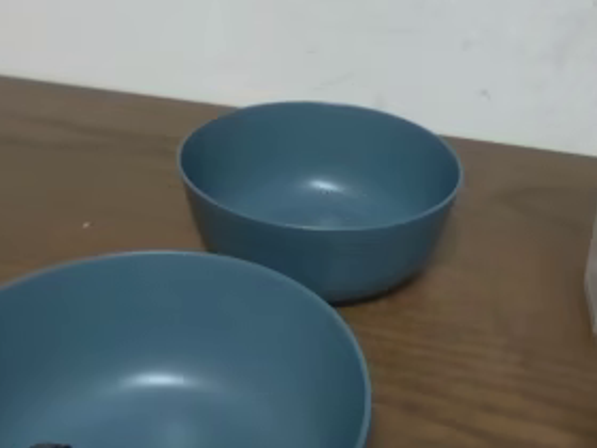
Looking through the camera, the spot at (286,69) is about 23.7 in away.
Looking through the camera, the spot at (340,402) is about 10.6 in away.
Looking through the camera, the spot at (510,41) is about 21.5 in away.
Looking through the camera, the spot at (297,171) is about 19.1 in away.
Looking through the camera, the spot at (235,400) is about 12.3 in away.
